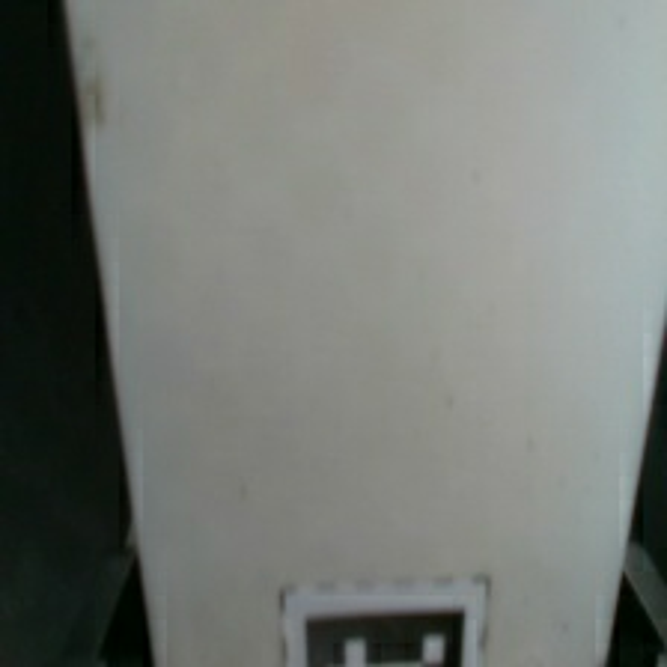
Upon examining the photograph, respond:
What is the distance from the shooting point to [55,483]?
238 mm

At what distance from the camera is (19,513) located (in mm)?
239

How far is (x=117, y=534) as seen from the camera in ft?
0.808

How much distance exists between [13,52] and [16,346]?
0.076 meters

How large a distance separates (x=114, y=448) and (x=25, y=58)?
108 mm

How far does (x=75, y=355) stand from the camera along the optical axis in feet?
0.744

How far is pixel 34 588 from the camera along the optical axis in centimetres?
24.7

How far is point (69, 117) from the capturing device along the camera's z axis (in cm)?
20.7

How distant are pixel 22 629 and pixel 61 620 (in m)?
0.021

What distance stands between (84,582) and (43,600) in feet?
0.074

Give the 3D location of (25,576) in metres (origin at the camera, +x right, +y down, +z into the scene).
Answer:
(-0.163, 0.073, 0.245)

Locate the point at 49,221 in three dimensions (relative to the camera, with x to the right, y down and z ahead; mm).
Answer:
(-131, -27, 214)

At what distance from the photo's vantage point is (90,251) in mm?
218

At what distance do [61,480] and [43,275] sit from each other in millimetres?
60

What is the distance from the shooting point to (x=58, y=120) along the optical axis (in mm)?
207

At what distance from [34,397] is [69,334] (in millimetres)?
26

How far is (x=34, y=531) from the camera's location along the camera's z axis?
9.50 inches

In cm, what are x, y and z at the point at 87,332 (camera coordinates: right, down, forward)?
(-11.9, 0.1, 22.5)
